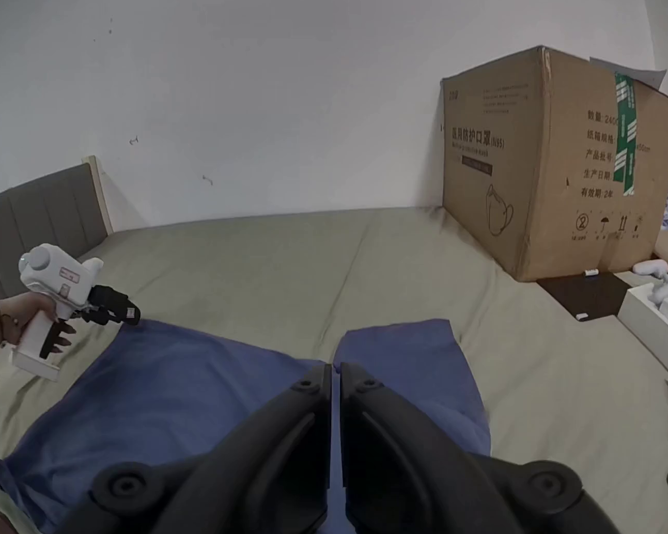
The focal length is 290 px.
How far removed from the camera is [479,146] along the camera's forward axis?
71.1 centimetres

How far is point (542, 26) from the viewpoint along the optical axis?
0.726 metres

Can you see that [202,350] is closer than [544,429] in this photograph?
No

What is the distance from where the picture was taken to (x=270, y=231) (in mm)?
937

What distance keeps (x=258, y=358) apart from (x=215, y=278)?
31.4cm

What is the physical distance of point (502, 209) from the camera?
24.61 inches

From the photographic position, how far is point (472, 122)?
0.719m

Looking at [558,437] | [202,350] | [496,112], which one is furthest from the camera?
[496,112]

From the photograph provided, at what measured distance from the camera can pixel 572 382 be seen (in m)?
0.313

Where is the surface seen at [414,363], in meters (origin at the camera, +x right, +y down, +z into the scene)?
(0.114, 0.138, 0.394)

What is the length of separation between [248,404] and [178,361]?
157 mm

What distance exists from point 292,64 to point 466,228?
2.723 feet

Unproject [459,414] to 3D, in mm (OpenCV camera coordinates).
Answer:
(150, 179, 305)

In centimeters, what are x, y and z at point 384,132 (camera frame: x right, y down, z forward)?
(18.7, -49.0, 99.2)

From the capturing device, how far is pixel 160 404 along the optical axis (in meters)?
0.336

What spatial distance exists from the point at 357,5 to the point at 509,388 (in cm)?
118.5

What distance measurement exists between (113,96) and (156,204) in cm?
54.3

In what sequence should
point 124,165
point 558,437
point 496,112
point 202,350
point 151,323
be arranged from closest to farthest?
point 558,437, point 202,350, point 151,323, point 496,112, point 124,165

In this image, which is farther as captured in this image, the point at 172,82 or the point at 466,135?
the point at 172,82

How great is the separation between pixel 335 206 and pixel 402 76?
1.832ft

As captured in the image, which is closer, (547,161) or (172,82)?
(547,161)

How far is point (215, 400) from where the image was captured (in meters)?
0.353

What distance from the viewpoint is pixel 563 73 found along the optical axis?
0.358 meters
